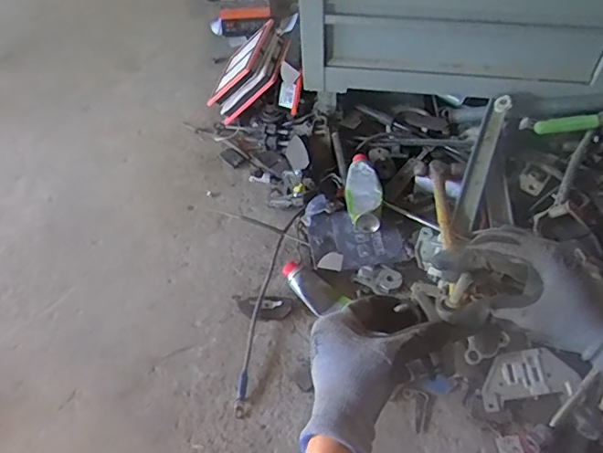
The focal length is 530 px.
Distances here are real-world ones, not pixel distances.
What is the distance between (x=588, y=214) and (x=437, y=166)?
30.4 cm

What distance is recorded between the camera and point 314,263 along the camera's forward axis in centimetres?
106.8

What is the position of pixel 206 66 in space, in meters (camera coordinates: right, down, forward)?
(-0.275, -0.462, 1.517)

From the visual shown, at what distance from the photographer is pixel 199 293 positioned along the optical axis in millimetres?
1100

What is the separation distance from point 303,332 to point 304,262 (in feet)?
0.51

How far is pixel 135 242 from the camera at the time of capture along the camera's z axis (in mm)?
1189

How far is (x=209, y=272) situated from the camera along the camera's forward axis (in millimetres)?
1124

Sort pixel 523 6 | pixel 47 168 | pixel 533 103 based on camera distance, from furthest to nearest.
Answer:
pixel 47 168 → pixel 533 103 → pixel 523 6

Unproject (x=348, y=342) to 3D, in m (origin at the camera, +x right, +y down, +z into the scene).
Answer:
(0.037, 0.092, 0.418)

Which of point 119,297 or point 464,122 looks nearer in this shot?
point 119,297

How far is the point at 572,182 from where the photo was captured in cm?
105.0

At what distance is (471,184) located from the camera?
1100 mm

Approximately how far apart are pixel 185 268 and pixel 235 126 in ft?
1.35

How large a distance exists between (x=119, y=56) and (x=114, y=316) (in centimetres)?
86.5

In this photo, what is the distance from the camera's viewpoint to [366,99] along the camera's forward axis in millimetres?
1264

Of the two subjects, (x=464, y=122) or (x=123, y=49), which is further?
(x=123, y=49)

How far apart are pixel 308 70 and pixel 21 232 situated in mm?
761

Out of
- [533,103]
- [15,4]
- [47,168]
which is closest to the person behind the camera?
[533,103]

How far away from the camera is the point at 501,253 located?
16.80 inches

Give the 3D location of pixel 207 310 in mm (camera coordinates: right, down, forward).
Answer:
(-191, 173, 1076)

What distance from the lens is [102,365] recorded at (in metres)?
1.00

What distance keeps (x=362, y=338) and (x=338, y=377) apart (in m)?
0.04

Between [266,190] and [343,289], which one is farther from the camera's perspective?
[266,190]
